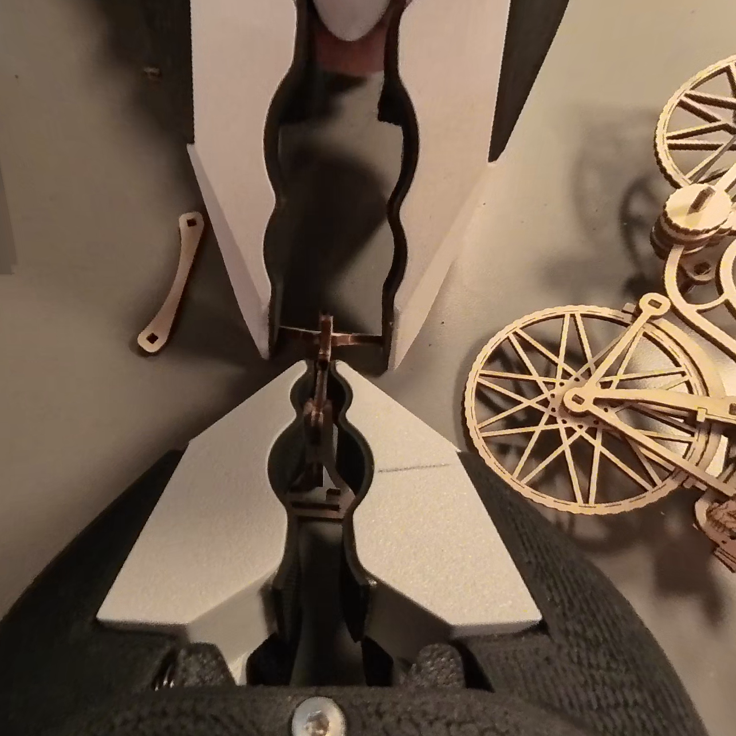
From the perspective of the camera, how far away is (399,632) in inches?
2.64

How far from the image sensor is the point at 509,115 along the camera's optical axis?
0.407 feet

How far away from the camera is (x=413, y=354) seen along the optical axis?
0.161 m

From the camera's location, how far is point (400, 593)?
6.6 centimetres

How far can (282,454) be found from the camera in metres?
0.097

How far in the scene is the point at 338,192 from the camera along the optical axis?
18.4 cm

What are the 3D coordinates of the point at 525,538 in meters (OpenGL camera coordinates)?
(0.026, -0.029, -0.077)

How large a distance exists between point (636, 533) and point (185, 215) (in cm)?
18.5

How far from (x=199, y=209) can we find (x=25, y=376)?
0.283 feet

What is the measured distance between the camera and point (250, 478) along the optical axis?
3.39 inches

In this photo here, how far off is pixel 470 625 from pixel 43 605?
61 mm

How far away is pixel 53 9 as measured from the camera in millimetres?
207

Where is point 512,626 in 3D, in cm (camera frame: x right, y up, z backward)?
(2.0, -3.6, -6.3)

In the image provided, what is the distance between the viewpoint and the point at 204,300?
0.530 feet

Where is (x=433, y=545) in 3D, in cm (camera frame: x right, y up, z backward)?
(1.0, -3.0, -7.5)

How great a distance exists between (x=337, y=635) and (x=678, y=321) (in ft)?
0.514
